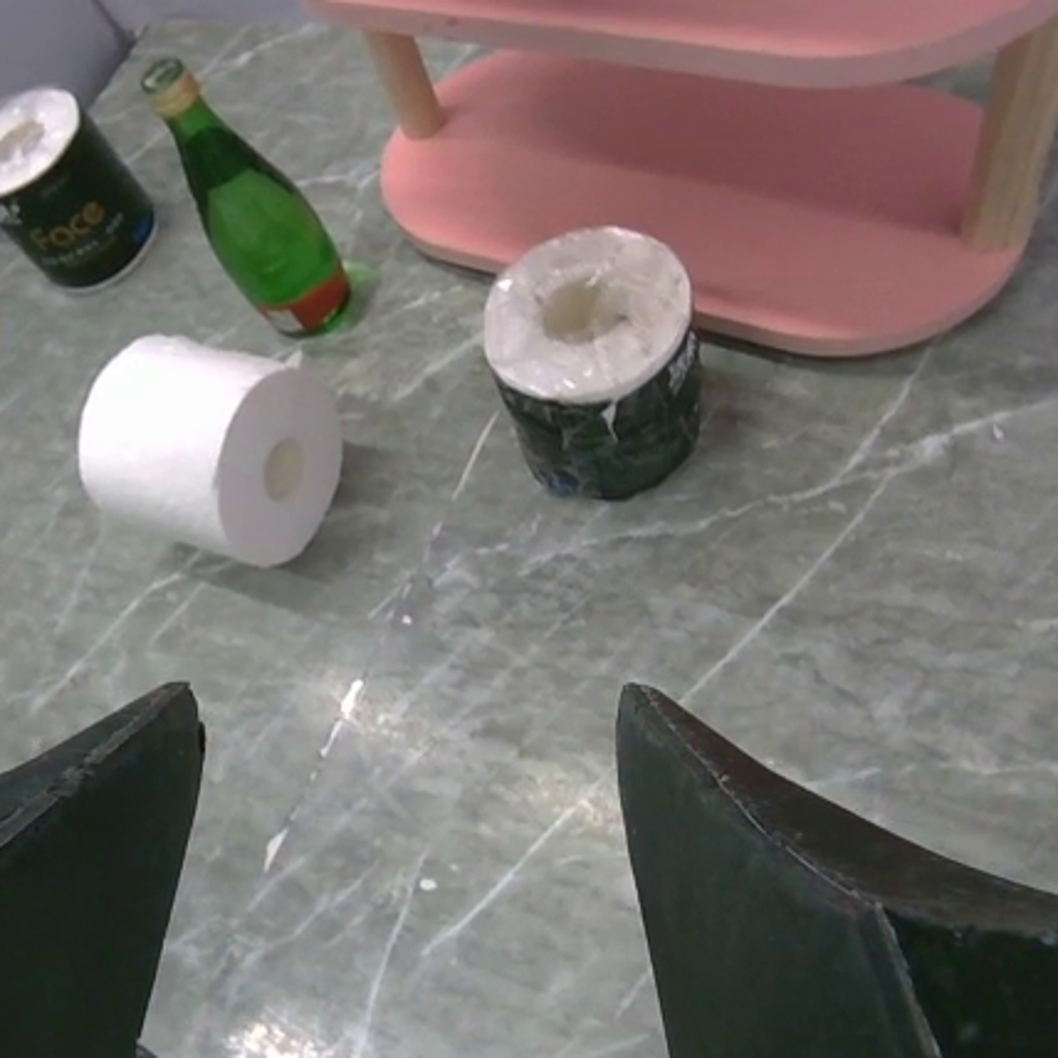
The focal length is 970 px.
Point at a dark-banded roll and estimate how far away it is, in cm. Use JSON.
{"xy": [594, 359], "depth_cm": 44.3}
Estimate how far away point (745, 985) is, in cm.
8.5
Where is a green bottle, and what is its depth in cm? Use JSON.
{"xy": [248, 213], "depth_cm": 56.1}
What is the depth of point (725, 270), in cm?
53.3
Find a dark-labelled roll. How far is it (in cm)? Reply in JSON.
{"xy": [55, 189], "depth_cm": 66.3}
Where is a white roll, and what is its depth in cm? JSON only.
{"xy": [211, 451], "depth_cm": 48.9}
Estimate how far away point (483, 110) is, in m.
0.645
